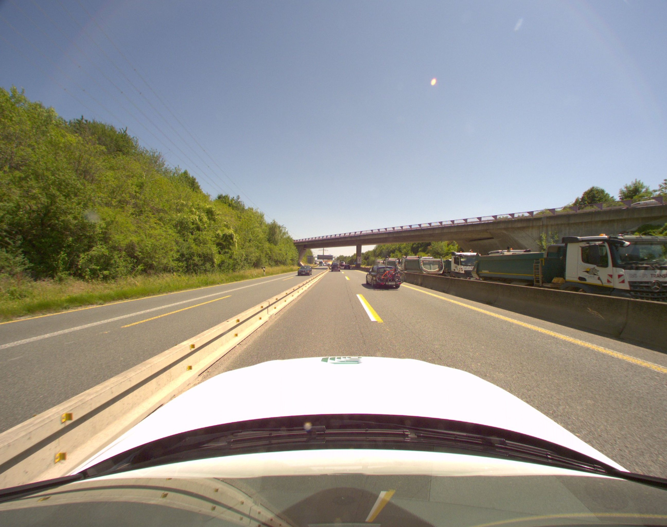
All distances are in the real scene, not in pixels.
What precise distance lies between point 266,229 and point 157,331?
54.4 metres

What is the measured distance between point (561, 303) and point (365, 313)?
5.17 metres

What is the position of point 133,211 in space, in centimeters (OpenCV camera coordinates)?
(-1526, -372, 1861)

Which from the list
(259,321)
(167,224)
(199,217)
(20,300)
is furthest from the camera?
(199,217)

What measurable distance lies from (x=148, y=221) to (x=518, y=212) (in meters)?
47.0

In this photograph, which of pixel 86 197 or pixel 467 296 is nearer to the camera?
pixel 467 296

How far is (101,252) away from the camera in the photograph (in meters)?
13.6

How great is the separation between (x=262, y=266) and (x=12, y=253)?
29772 millimetres

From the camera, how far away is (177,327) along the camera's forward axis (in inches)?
242

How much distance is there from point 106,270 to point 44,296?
4.17 meters

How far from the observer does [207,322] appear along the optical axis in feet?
22.1

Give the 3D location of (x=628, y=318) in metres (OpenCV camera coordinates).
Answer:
(5.82, 1.12, 5.01)

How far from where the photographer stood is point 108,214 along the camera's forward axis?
15.7 m

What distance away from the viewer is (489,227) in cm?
4134

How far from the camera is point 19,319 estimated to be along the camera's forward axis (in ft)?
24.8

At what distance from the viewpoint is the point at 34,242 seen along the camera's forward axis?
442 inches

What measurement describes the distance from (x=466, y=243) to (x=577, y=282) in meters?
47.8

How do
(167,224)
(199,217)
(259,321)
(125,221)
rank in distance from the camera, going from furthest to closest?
(199,217) → (167,224) → (125,221) → (259,321)

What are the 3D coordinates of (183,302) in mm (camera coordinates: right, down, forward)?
(-6319, 1638, 10182)

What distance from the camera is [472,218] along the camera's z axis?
43.7 metres

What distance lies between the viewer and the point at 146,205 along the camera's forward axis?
21.9 m

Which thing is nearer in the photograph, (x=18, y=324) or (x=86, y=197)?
(x=18, y=324)
